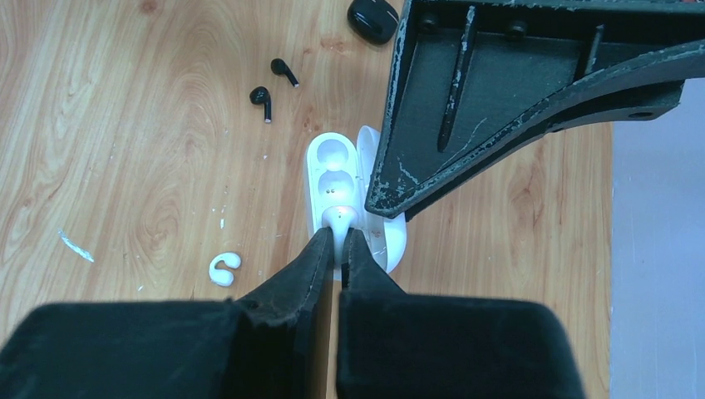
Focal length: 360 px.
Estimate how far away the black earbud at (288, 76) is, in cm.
32.1
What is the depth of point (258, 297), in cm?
8.1
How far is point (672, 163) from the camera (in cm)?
43.3
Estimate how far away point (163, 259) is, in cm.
28.8
